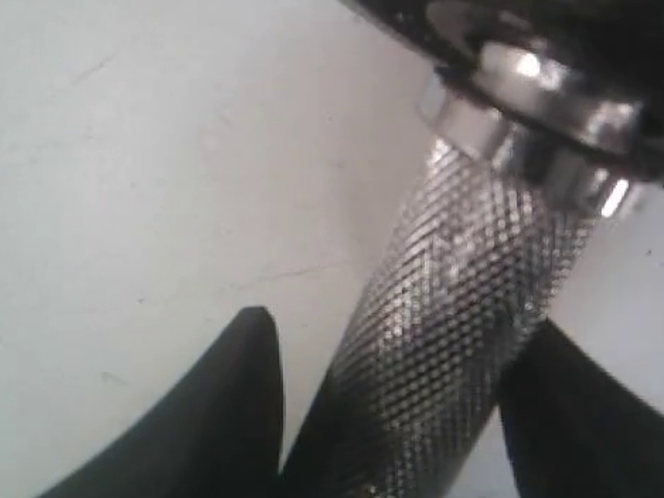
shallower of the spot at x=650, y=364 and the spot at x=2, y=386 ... spot at x=650, y=364
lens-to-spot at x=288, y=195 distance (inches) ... 5.7
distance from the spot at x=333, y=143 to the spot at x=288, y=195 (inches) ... 0.6
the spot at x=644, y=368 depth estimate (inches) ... 5.6
